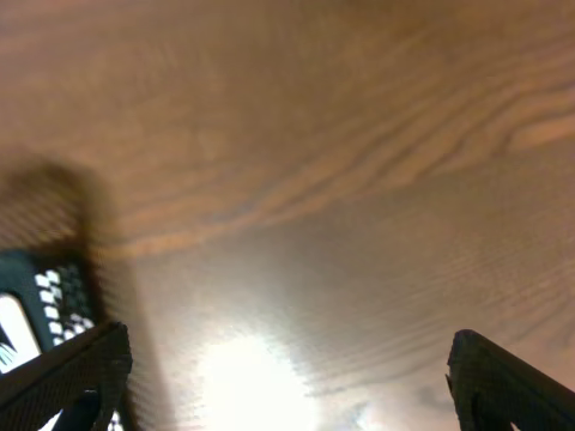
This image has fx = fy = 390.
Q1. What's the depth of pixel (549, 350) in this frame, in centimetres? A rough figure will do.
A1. 34

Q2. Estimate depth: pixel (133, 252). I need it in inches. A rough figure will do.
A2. 14

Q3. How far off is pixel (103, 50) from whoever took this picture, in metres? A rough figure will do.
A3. 0.34

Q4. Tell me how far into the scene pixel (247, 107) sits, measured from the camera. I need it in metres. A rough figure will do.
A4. 0.34

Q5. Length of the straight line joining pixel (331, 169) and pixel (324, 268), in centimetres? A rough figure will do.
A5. 9

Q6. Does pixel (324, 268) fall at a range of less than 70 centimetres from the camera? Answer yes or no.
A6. yes

